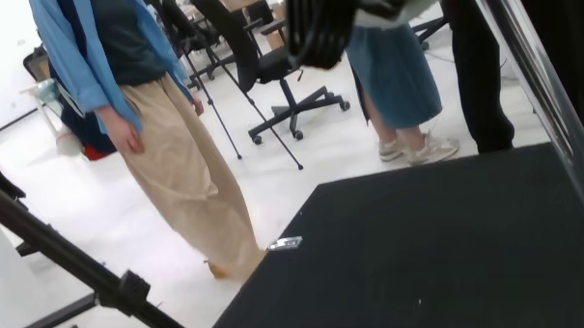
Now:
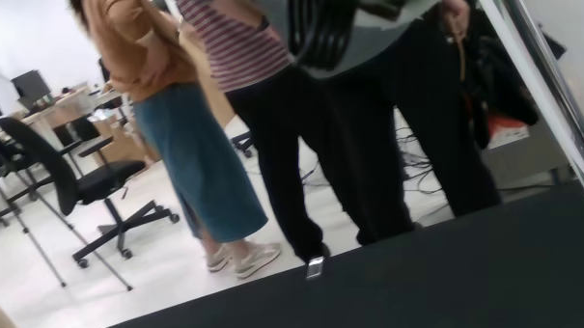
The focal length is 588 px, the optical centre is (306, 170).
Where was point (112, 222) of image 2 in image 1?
[285, 103]
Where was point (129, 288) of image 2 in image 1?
[301, 167]
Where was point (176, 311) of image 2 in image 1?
[398, 174]
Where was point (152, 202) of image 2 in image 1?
[324, 87]
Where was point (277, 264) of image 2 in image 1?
hidden
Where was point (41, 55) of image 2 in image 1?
out of view
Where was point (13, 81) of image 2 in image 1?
out of view
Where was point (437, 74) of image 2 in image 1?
out of view
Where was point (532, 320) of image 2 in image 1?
out of view
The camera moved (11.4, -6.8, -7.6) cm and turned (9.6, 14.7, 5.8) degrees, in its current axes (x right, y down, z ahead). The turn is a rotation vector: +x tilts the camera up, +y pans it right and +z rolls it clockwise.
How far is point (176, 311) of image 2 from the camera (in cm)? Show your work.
Same point in image 1: (398, 174)
Lens distortion: small
Corrected for the turn = (398, 174) rotated by (-9.6, -14.7, -5.8) degrees = (251, 272)
Parallax in x = 251 - 176 = 75 px
Pixels from centre = 251 - 306 = -55 px
Depth = (focal length * move right - pixels from centre * move ahead) / parallax = (588 * 11.4 - (-55) * (-7.6)) / 75 = (6703.2 - 418) / 75 = 6285.2 / 75 = 83.8 cm
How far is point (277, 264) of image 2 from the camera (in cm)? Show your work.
Same point in image 1: hidden, so can't triangulate
Depth by eye ≈ 259.4 cm
